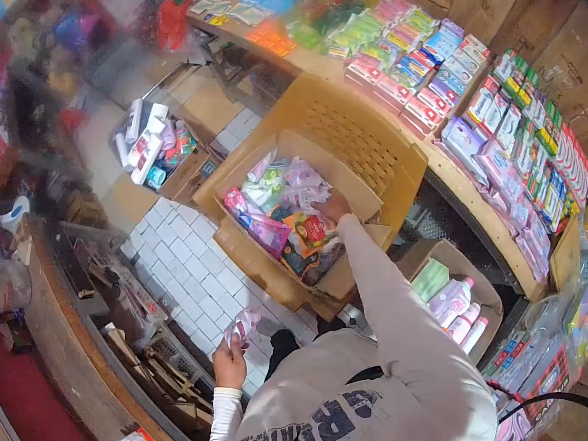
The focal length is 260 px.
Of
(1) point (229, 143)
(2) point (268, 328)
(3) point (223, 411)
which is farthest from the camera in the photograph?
(1) point (229, 143)

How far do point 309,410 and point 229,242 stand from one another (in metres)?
0.780

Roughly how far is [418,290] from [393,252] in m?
0.299

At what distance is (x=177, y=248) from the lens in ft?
4.615

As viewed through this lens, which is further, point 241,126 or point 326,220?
point 241,126

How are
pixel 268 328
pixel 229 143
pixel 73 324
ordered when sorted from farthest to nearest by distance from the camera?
1. pixel 229 143
2. pixel 268 328
3. pixel 73 324

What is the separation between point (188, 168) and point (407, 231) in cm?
101.6

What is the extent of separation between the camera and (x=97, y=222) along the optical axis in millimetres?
1349

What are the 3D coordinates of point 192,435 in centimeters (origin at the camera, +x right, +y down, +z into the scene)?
(-33.1, 76.6, 63.7)

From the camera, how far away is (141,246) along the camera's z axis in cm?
142.4

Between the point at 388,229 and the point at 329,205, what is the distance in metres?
0.204

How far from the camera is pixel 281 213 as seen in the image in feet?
2.571

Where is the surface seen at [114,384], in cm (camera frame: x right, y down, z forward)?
(-56.1, 53.1, 56.5)

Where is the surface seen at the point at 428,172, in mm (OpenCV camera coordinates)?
(367, -131, 631)

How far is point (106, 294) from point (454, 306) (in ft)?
4.178

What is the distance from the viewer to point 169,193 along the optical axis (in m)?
0.743

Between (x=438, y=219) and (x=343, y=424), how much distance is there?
121.0 centimetres

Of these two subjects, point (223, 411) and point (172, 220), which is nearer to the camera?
point (223, 411)

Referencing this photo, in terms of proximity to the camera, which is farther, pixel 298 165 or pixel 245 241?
pixel 245 241

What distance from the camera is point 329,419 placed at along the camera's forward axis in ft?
0.788

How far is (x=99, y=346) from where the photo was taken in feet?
2.099

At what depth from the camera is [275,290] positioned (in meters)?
0.946

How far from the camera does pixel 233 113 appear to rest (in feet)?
4.928
